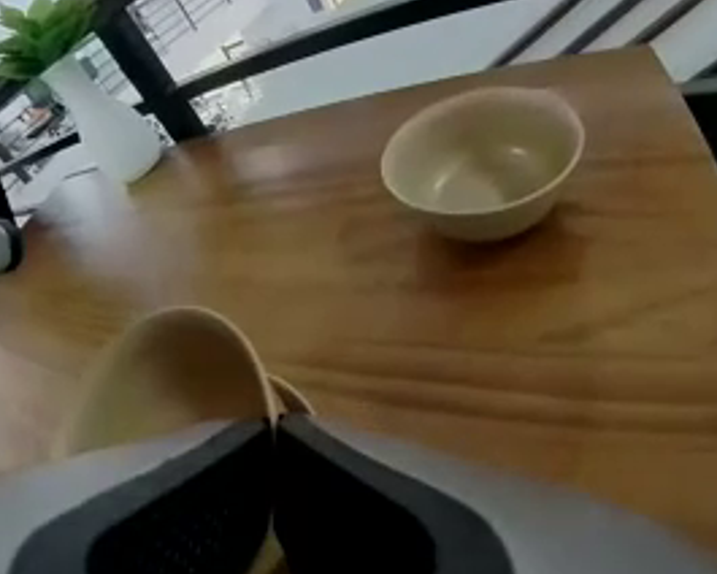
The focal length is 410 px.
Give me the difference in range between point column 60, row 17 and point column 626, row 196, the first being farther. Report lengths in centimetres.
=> Approximately 12.8 centimetres.
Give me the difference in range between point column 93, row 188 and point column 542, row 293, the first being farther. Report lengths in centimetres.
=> Approximately 40.5 centimetres.
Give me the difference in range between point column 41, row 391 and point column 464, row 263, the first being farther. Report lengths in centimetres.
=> Approximately 7.1 centimetres.
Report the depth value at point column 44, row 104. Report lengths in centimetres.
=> Approximately 417.6 centimetres.
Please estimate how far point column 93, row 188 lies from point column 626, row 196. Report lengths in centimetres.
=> Approximately 75.8 centimetres.
